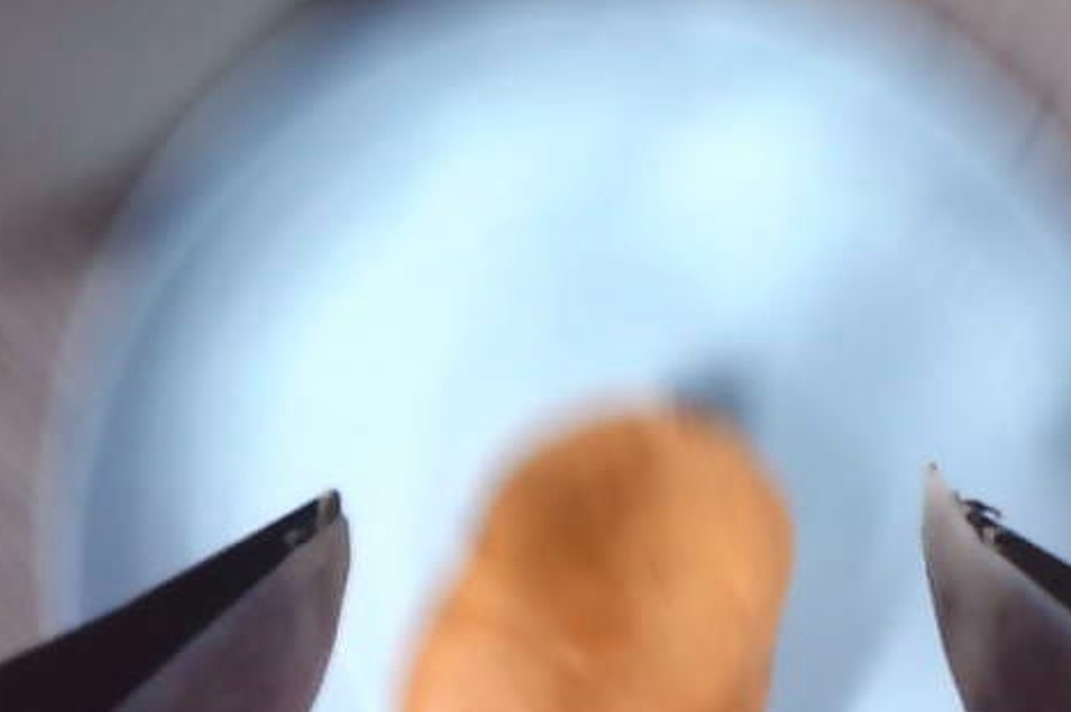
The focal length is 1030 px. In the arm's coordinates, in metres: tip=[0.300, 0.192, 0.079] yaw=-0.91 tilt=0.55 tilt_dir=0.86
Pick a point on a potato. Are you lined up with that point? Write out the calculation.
Potato: pixel (601, 644)
Going straight down, the gripper lands at: (654, 517)
Error right in the image ~ -0.008 m
Error up in the image ~ -0.019 m
Image right, in the arm's axes = (cos(yaw), sin(yaw)) = (cos(-0.91), sin(-0.91)) = (0.614, -0.790)
Image up, in the arm's axes = (-sin(yaw), cos(yaw)) = (0.790, 0.614)
Move = error right * image right + error up * image up = -0.008 * (0.614, -0.790) + (-0.019) * (0.790, 0.614) = (-0.020, -0.005) m
Goal = tip + move = (0.300, 0.192) + (-0.020, -0.005) = (0.280, 0.187) m
Distance to move = sqrt((-0.020)**2 + (-0.005)**2) = 0.021 m
Lined up (within 0.02 m)? 0.021 >= 0.02, so no
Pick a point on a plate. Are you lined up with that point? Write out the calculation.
Plate: pixel (645, 211)
Going straight down, the gripper lands at: (654, 517)
Error right in the image ~ -0.008 m
Error up in the image ~ 0.060 m
Image right, in the arm's axes = (cos(yaw), sin(yaw)) = (cos(-0.91), sin(-0.91)) = (0.614, -0.790)
Image up, in the arm's axes = (-sin(yaw), cos(yaw)) = (0.790, 0.614)
Move = error right * image right + error up * image up = -0.008 * (0.614, -0.790) + 0.060 * (0.790, 0.614) = (0.042, 0.043) m
Goal = tip + move = (0.300, 0.192) + (0.042, 0.043) = (0.342, 0.235) m
Distance to move = sqrt(0.042**2 + 0.043**2) = 0.060 m
Lined up (within 0.02 m)? 0.060 >= 0.02, so no
